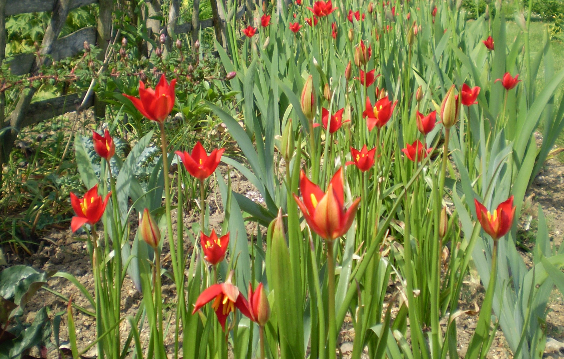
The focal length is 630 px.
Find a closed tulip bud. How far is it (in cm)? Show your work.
Location: (308, 99)
Edges: (308, 119), (310, 75)
Size in the image = √((310 − 308)² + (119 − 75)²) = 44 px
Actual size ≈ 5.9 cm
Depth = focal length × actual size ÷ size in the image = 630 × 5.9 ÷ 44 = 84.5 cm
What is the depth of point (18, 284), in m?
0.96
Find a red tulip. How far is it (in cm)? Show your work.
Location: (326, 207)
Edges: (302, 170), (342, 235)
Size in the image = √((342 − 302)² + (235 − 170)²) = 76 px
Actual size ≈ 7.4 cm
Depth = focal length × actual size ÷ size in the image = 630 × 7.4 ÷ 76 = 61.3 cm
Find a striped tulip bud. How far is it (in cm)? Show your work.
Location: (149, 230)
Edges: (143, 210), (155, 248)
Size in the image = √((155 − 143)² + (248 − 210)²) = 40 px
Actual size ≈ 4.8 cm
Depth = focal length × actual size ÷ size in the image = 630 × 4.8 ÷ 40 = 75.6 cm
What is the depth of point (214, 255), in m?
0.72
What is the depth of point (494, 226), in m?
0.73
